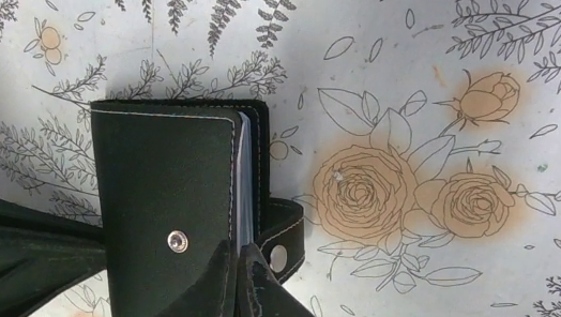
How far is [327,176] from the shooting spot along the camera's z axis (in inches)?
7.50

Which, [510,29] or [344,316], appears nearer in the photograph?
[510,29]

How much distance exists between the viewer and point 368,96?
0.180 metres

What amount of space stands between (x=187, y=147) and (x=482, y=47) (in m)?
0.109

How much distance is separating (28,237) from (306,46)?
13.9cm

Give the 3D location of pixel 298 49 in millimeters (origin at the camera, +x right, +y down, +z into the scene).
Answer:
(6, -41, 182)

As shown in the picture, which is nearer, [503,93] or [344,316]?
[503,93]

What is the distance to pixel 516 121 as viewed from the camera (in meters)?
0.171

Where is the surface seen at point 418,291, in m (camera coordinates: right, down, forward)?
(0.057, 0.055, 0.193)

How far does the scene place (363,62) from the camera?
0.178 meters

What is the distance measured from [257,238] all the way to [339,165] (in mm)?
46

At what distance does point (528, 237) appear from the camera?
0.178 metres

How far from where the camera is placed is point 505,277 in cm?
18.4

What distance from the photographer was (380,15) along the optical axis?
173 millimetres

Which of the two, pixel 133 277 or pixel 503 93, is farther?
pixel 133 277

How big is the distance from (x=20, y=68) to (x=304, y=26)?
135 millimetres

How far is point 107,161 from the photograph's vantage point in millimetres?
188

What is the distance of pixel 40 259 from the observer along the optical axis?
0.190 meters

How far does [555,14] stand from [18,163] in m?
0.236

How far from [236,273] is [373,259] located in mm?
98

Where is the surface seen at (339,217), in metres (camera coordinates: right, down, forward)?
(0.024, 0.025, 0.193)
